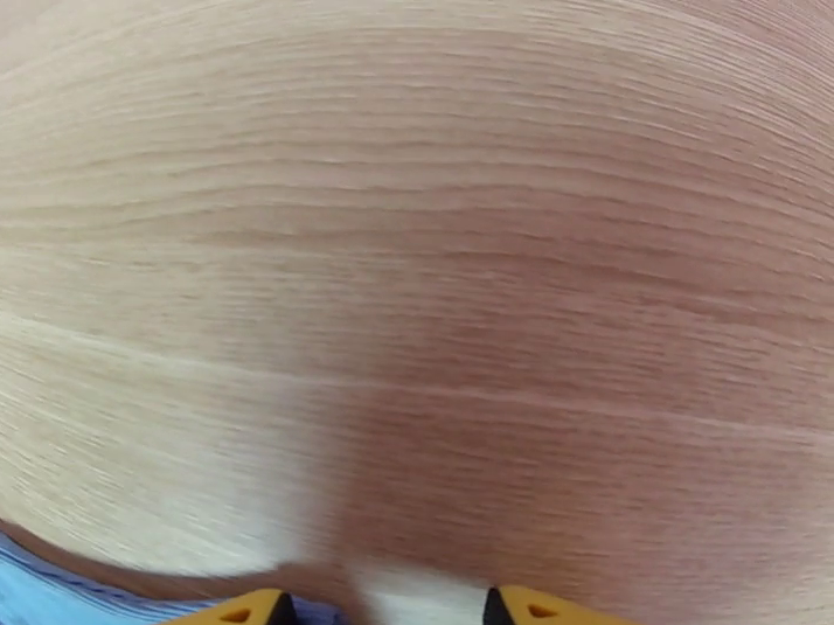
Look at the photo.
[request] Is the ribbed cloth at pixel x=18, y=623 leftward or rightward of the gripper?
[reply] left
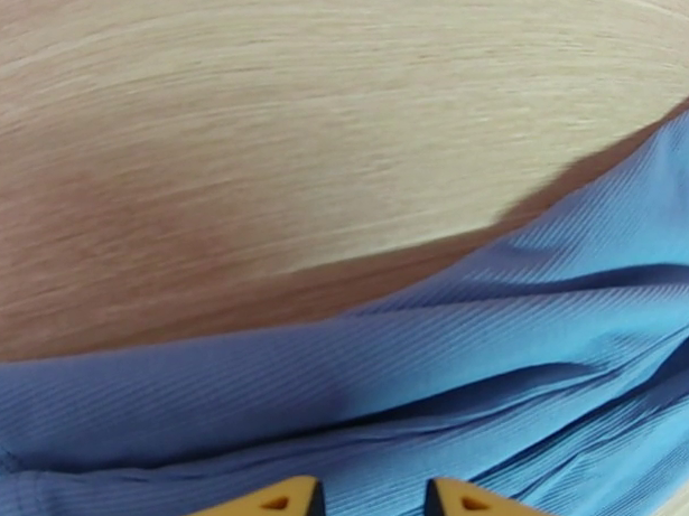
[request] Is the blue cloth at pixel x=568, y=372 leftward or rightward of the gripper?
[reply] right
